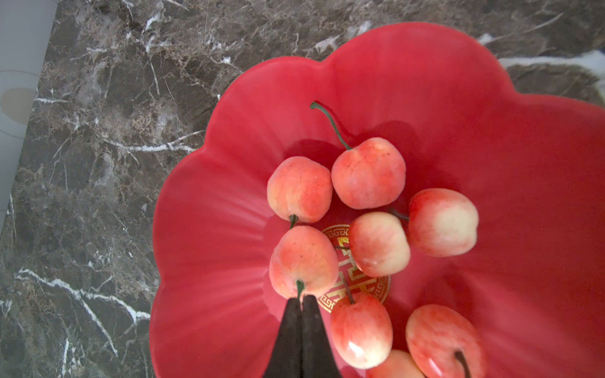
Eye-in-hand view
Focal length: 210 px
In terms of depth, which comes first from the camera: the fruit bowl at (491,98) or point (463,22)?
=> the fruit bowl at (491,98)
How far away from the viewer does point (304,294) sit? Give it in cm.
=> about 11.6 centimetres
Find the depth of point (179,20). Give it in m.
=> about 0.230 metres
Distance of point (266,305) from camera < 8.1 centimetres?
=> no
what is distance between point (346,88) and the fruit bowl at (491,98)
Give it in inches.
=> about 2.6 inches
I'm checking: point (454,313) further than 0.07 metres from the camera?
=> yes
